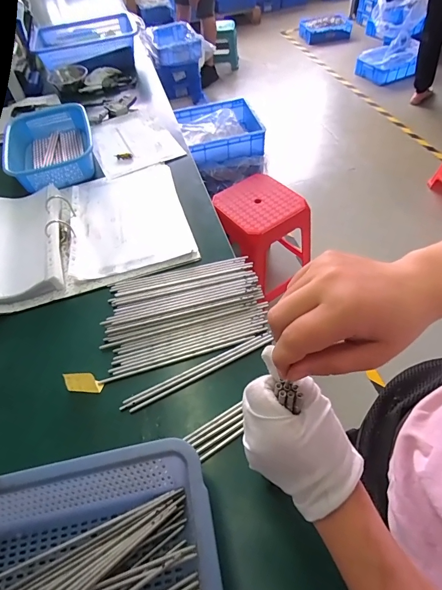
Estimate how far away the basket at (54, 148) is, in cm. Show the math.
Edges: (2, 148), (93, 148)
Real span ≈ 22.0 cm
Span in the image = 93 − 2 = 91 px
Focal length ≈ 350 px
Depth = focal length × real span / span in the image = 350 × 22.0 / 91 = 84.6 cm
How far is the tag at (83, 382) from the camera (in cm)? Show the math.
Edges: (64, 381), (104, 384)
Real span ≈ 6.1 cm
Span in the image = √((104 − 64)² + (384 − 381)²) = 40 px
Depth = focal length × real span / span in the image = 350 × 6.1 / 40 = 53.4 cm
